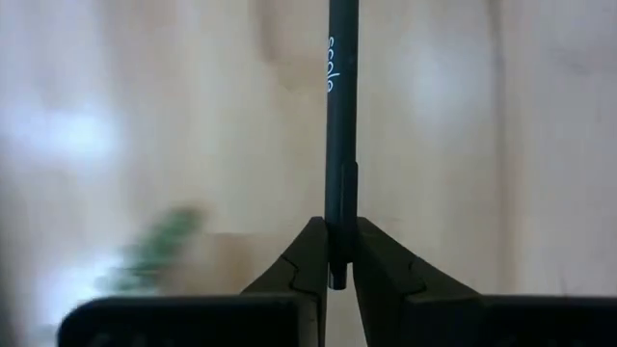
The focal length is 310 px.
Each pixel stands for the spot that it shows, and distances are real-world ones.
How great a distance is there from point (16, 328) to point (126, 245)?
0.125 meters

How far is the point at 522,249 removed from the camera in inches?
6.25

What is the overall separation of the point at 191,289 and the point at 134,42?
154 mm

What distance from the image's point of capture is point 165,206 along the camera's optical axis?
194 millimetres

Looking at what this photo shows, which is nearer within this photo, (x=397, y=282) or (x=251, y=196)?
(x=397, y=282)

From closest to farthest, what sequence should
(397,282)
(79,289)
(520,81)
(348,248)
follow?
(397,282) → (348,248) → (520,81) → (79,289)

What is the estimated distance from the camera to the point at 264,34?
0.167 meters

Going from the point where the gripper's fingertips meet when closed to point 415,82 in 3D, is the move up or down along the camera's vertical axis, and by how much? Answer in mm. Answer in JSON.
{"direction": "up", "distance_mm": 67}

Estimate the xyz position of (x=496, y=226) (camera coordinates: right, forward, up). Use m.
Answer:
(0.095, 0.160, -0.025)

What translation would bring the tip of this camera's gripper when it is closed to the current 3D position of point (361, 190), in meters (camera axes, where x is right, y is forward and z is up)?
(0.017, 0.060, 0.012)

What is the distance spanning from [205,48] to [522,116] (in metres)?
0.169

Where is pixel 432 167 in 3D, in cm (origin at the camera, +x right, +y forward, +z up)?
(6.3, 16.1, 0.5)

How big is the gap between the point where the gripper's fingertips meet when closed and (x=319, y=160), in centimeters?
6.8

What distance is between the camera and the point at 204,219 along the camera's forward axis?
190 mm

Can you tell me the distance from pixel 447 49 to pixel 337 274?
12.4 centimetres

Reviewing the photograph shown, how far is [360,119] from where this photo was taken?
16.5 centimetres

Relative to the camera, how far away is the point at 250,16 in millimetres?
168

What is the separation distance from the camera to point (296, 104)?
17.0cm

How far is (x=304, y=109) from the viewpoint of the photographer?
0.555 ft

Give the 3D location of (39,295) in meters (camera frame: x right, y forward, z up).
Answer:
(-0.197, 0.224, -0.086)

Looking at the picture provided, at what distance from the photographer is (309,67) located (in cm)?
16.6

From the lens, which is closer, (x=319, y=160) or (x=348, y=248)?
(x=348, y=248)

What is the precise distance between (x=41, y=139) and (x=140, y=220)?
0.284 ft

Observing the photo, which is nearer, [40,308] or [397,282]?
[397,282]

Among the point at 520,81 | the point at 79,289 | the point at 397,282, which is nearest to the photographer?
the point at 397,282

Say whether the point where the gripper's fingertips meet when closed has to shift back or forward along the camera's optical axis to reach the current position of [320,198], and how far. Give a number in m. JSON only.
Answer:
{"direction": "forward", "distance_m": 0.065}

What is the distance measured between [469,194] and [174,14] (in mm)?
189
